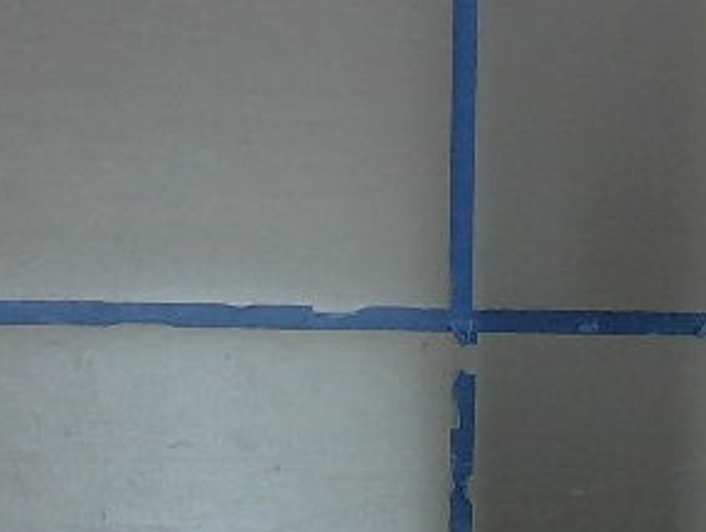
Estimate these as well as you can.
<question>What's the spatial distance between the spot at (702,306) and the spot at (109,48)? (Unit: cm)</question>
<answer>26.5 centimetres</answer>
<question>Depth reading at the spot at (291,257)? (Unit: cm)</question>
<answer>48.1 centimetres</answer>
<question>How far off is the spot at (694,112) from whoever took this picture? (Unit: cm)</question>
<answer>46.8 centimetres</answer>
